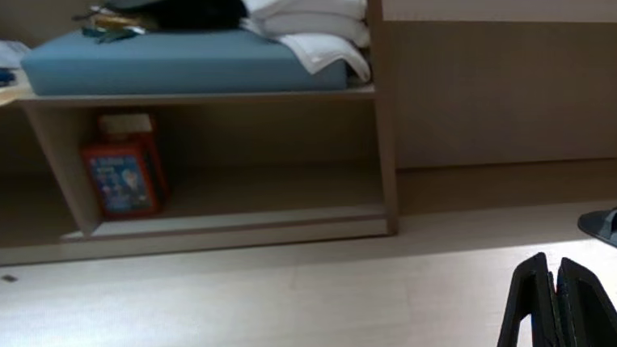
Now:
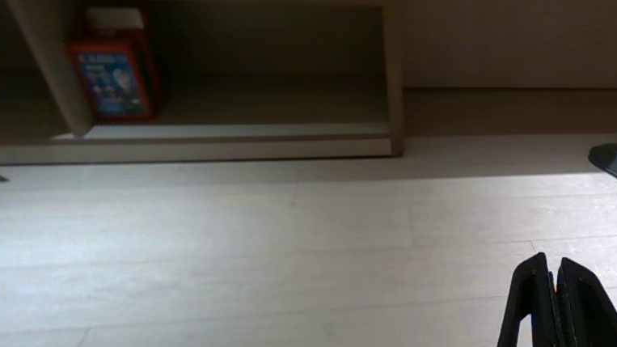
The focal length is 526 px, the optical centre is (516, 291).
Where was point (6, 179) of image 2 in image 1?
[15, 278]
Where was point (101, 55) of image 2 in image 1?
[111, 158]
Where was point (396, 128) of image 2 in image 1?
[391, 208]
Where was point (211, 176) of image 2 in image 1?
[213, 264]
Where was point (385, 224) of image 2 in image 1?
[383, 301]
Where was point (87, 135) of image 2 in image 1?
[95, 232]
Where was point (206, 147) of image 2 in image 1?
[209, 237]
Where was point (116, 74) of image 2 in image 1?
[125, 173]
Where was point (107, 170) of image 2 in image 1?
[113, 264]
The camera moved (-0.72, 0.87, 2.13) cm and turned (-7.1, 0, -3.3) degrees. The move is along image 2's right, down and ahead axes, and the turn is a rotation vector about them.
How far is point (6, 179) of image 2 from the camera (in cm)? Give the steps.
Same point in image 1: (15, 278)
Lens distortion: too large to triangulate
Depth: about 128.0 cm
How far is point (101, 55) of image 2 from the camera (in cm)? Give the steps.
Same point in image 1: (111, 158)
Lens distortion: too large to triangulate
Depth: about 130.5 cm
